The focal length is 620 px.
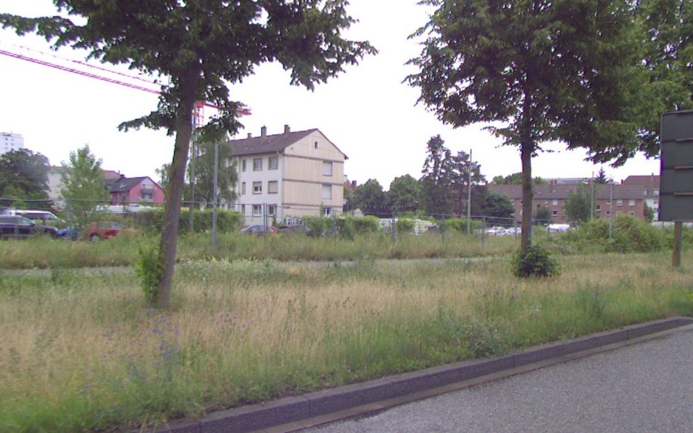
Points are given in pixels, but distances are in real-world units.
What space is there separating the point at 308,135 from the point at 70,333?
226ft

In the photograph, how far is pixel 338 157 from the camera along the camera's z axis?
78194mm

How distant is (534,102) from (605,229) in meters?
28.6

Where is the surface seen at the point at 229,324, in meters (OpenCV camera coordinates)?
(-1.30, 1.15, 6.78)

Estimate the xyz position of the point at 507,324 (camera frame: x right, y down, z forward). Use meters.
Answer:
(2.06, 1.33, 7.98)

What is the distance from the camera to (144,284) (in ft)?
28.7

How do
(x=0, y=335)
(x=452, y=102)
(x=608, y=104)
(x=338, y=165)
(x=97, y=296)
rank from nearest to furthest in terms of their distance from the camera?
(x=0, y=335) → (x=97, y=296) → (x=452, y=102) → (x=608, y=104) → (x=338, y=165)

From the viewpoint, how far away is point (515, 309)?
8.47 meters

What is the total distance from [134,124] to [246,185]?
220 feet

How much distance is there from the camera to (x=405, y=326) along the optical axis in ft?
24.5

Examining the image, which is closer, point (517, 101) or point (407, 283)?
point (407, 283)

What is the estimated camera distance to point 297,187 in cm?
7331

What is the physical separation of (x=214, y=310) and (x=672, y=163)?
48.7 feet

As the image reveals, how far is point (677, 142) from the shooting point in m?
17.8

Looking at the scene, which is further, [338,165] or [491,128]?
[338,165]

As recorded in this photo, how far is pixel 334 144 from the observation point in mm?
77760

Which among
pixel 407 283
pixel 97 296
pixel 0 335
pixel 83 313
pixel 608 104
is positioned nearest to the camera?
pixel 0 335

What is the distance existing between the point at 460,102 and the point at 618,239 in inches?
1192

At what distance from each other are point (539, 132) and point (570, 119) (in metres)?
1.60

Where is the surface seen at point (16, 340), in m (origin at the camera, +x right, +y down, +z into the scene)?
(-3.39, 1.23, 6.20)

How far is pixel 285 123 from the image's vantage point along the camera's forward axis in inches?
3021

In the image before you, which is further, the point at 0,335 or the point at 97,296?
the point at 97,296

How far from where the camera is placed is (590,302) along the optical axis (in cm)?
971
